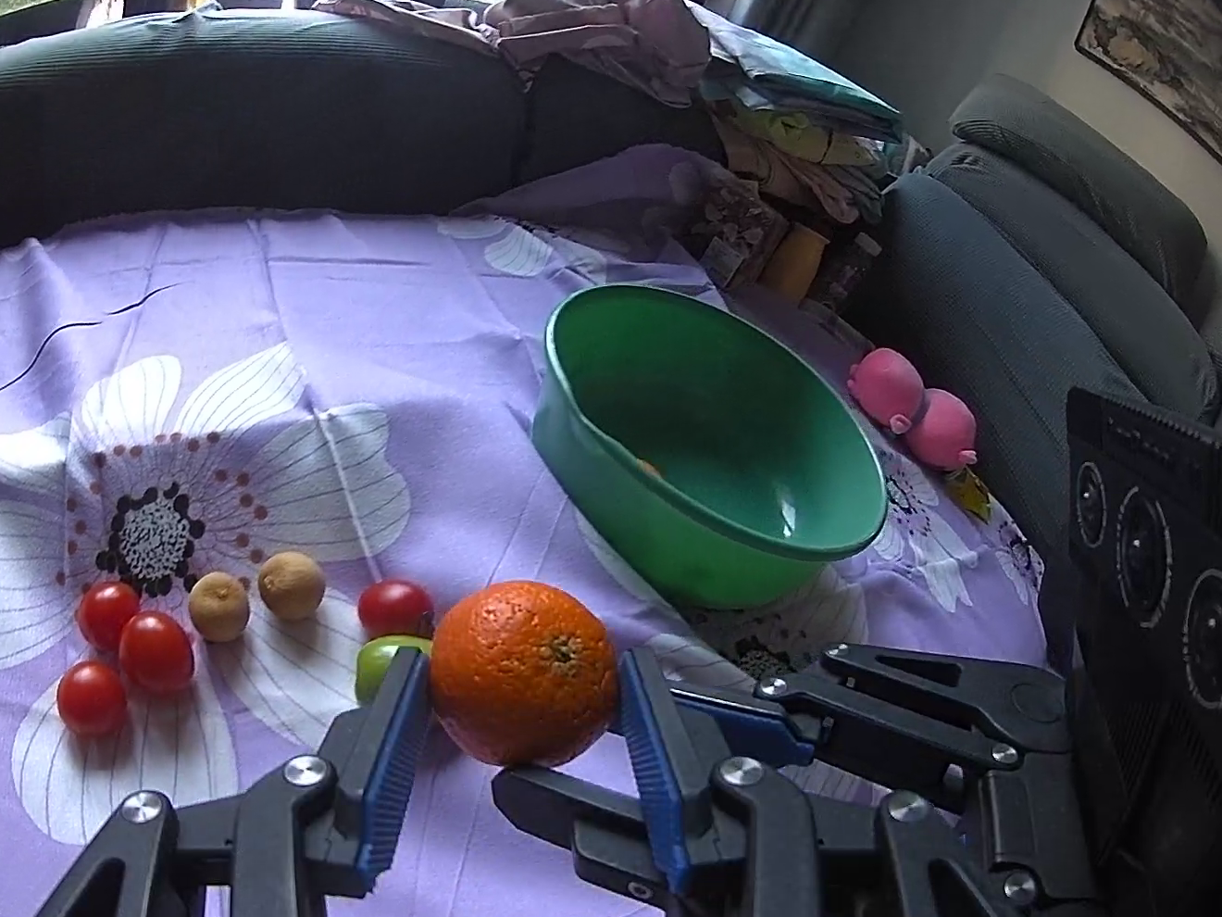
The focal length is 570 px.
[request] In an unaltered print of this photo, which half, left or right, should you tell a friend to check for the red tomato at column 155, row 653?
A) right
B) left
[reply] B
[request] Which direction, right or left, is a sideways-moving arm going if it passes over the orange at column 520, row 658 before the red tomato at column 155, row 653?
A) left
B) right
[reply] A
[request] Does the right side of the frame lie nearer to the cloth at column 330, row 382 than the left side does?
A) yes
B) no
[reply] B
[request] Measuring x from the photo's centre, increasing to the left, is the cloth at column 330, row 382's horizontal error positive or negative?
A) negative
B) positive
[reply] B
